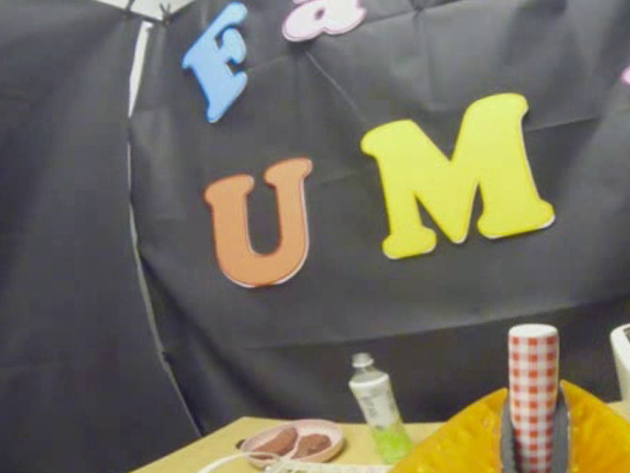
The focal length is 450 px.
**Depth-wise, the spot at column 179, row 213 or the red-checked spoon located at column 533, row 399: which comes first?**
That's the red-checked spoon located at column 533, row 399.

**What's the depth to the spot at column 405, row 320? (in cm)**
About 86.9 centimeters.

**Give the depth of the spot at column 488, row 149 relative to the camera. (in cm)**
It's roughly 78.7 centimeters from the lens.

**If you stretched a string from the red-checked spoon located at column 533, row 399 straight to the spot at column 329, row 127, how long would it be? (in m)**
Around 0.905 meters.

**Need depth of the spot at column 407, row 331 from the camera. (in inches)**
Somewhere near 34.2 inches.

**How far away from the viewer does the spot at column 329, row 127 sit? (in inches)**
Maybe 37.3 inches.

